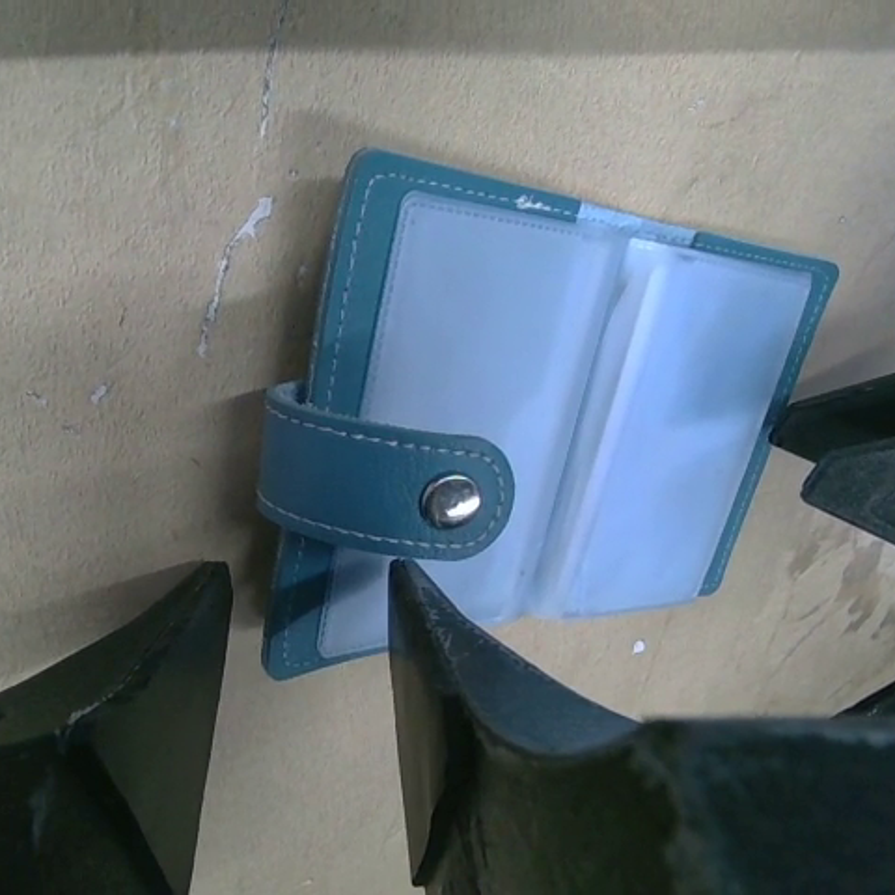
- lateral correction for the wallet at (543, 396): right
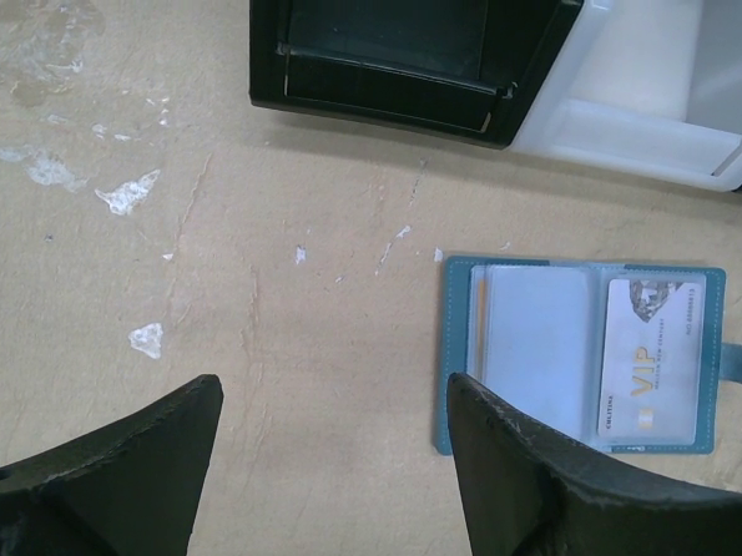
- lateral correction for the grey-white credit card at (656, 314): right
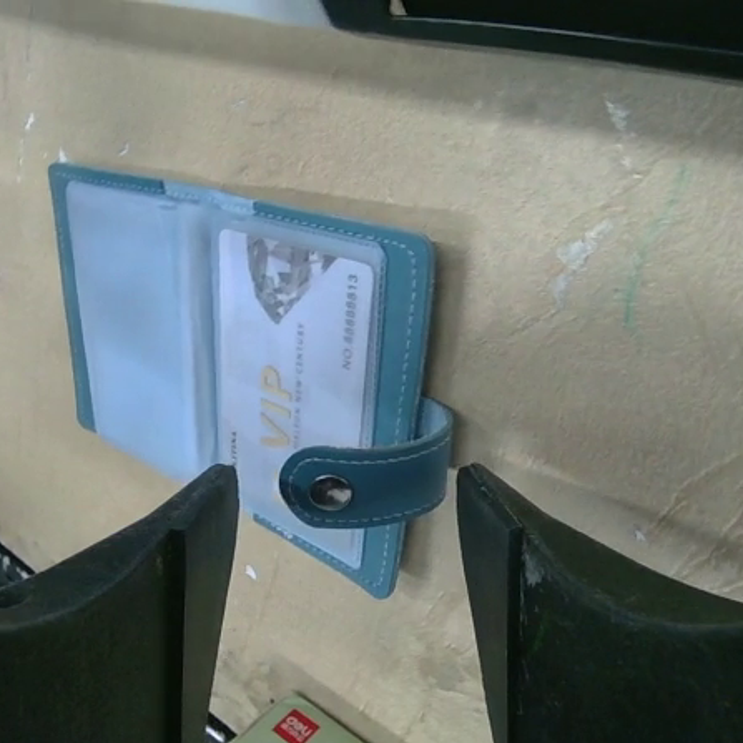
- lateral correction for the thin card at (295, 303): left
